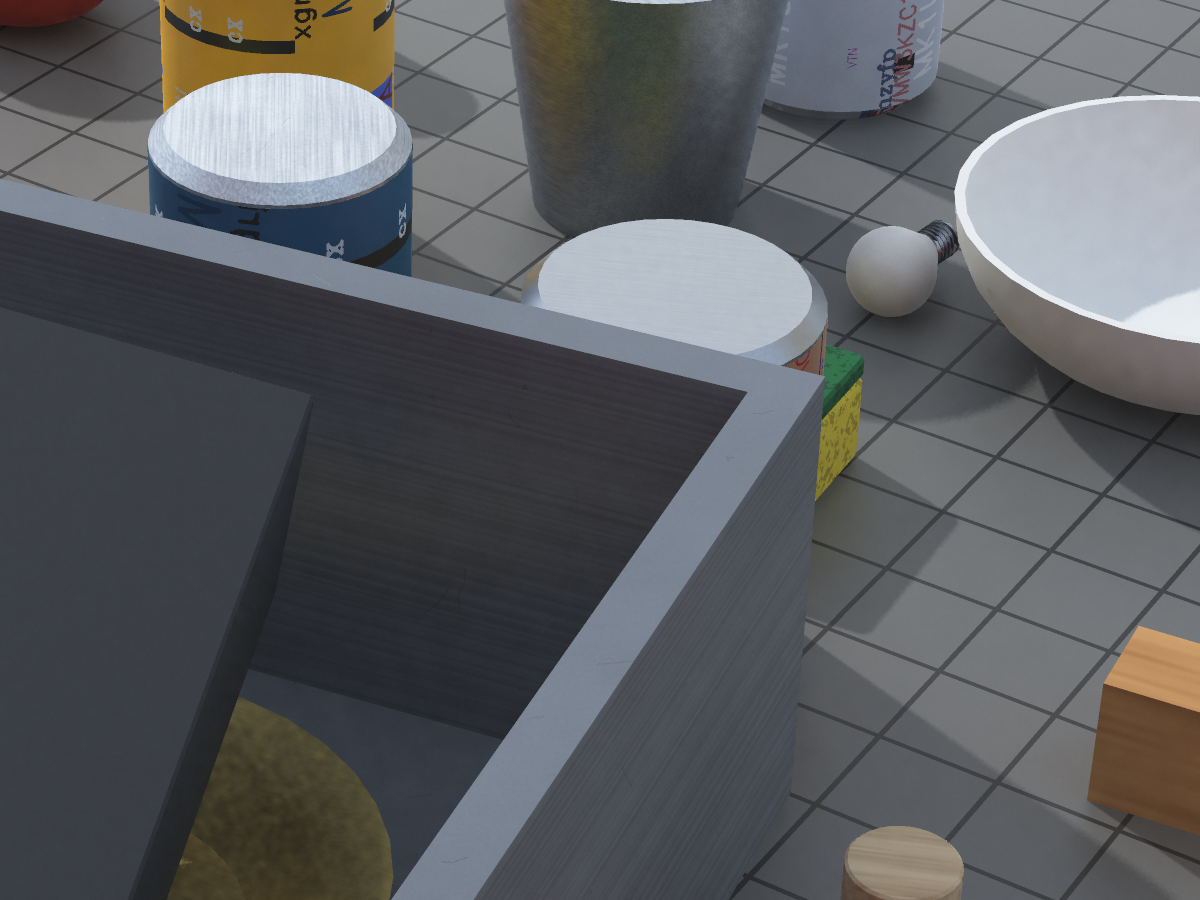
How much distance separates the camera from point column 1114, row 356? Tell me briefly.
It's 98.6 cm away.

The bulb at column 898, row 266 is how far from point column 899, row 76? Tell me briefly.
~13.2 cm

Is it the bulb at column 898, row 266 or point column 307, row 463 that's closer to the camera? Tell me briefly.
Point column 307, row 463 is in front.

How far is point column 206, row 650 from me, looking through this camera? Tell me briefly.
It's roughly 74.7 cm from the lens.

the depth at point column 715, row 139? Tell me briefly.
It's roughly 107.6 cm from the lens.

What's the spatial distance between point column 970, row 559 and point column 965, row 193? Tell me briefly.
Straight line: 12.9 cm.

Depth difference? point column 899, row 76 vs. point column 970, row 559. Tell me briefly.
Around 19.9 cm deeper.

What's the depth to point column 965, row 193? Tell me briefly.
I'd say 104.1 cm.

